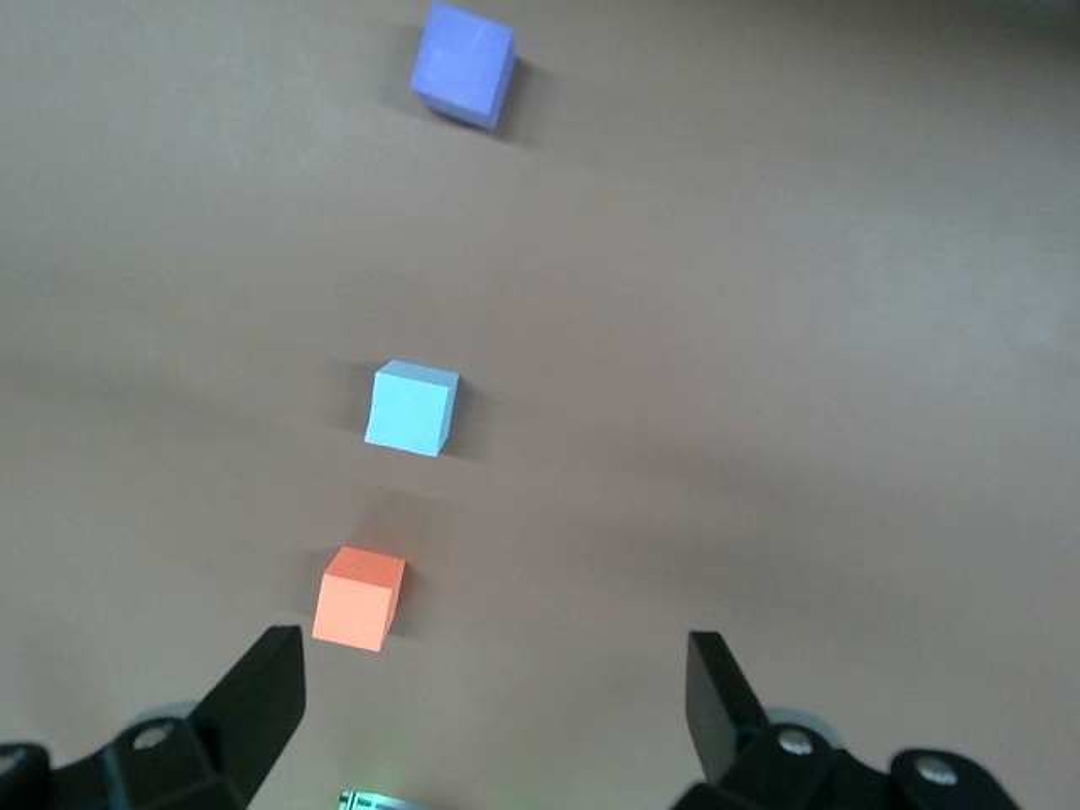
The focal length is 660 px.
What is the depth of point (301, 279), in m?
0.555
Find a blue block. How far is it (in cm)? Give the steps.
Position in the image: (414, 395)
Endpoints: (403, 449), (419, 366)
Apparent span = sqrt((419 - 403)^2 + (449 - 366)^2) = 85 px
Actual span ≈ 7.1 cm
Distance = focal length * actual span / apparent span = 660 * 7.1 / 85 = 55.1 cm
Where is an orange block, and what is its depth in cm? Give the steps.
Position in the image: (361, 581)
Endpoints: (348, 645), (367, 553)
Apparent span = sqrt((367 - 348)^2 + (645 - 553)^2) = 94 px
Actual span ≈ 8.2 cm
Distance = focal length * actual span / apparent span = 660 * 8.2 / 94 = 57.6 cm
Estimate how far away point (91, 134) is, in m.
0.526
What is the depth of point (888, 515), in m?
0.608
